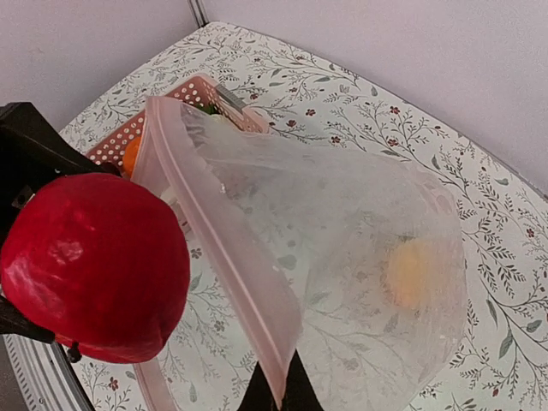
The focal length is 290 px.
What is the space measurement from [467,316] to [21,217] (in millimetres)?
403

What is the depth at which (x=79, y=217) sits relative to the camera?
0.229ft

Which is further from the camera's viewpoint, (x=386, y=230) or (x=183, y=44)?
(x=183, y=44)

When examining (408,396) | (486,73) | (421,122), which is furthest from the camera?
(421,122)

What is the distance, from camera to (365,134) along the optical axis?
43.7cm

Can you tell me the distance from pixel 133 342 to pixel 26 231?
1.81 inches

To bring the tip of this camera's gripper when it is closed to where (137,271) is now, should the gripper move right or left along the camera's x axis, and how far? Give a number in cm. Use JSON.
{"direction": "left", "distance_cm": 4.1}

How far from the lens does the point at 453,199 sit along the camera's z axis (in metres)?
0.36

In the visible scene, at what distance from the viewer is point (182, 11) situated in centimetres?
70.5

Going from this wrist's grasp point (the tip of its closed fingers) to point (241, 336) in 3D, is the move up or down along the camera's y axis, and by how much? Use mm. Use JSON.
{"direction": "down", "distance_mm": 106}

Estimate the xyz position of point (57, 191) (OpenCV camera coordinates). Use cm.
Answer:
(-6.7, -0.4, 7.3)

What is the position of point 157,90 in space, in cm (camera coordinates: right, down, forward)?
(-26.9, -25.8, 59.3)

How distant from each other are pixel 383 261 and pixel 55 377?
51.4 centimetres

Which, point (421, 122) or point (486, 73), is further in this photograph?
point (421, 122)

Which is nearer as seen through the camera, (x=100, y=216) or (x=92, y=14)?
(x=100, y=216)

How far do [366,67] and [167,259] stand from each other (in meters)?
0.54

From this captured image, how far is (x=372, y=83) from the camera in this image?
0.49 m

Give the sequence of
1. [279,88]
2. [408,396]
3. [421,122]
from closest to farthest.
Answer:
[408,396], [421,122], [279,88]

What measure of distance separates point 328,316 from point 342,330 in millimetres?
22

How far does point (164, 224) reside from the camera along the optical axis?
9.0cm

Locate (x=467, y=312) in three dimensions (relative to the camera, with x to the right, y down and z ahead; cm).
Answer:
(23.4, 13.2, 28.7)

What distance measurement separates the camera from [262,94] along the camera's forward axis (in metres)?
0.52

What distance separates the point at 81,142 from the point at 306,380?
2.281ft

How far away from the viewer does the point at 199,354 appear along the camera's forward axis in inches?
12.45

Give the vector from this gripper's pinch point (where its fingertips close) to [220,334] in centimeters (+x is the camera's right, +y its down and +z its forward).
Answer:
(-6.8, 10.6, 23.3)

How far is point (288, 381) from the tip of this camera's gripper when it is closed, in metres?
0.03

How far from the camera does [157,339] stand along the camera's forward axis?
83 millimetres
